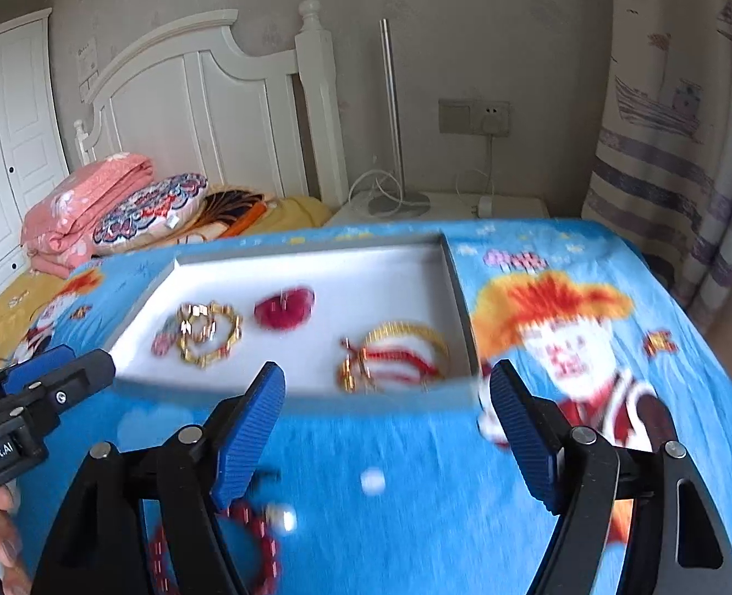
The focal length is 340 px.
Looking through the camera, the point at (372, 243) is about 31.0 cm away.
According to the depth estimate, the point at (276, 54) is 69.6 cm from the camera.
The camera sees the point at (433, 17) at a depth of 57.8 cm.
